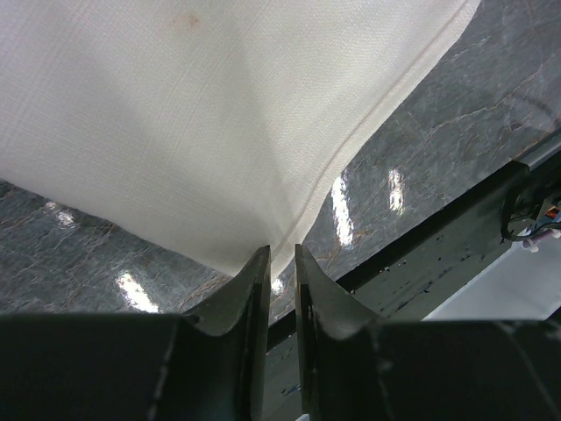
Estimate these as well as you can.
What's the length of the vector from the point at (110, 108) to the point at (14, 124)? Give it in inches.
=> 1 in
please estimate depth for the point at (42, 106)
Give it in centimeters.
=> 10 cm
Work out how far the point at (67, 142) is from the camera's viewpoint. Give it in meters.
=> 0.11 m
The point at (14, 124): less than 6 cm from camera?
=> no
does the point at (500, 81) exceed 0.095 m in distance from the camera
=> yes
